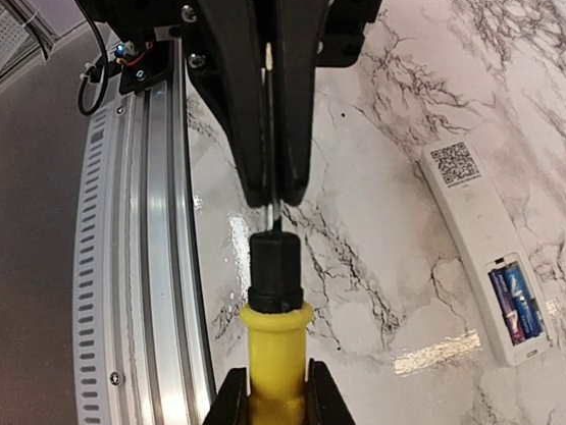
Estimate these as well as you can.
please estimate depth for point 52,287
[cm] It's roughly 28.1 cm from the lens.
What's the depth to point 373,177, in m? 0.242 m.
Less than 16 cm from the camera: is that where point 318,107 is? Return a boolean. false
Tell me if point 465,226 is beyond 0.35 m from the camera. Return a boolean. false
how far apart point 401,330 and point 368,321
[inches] About 0.8 in.
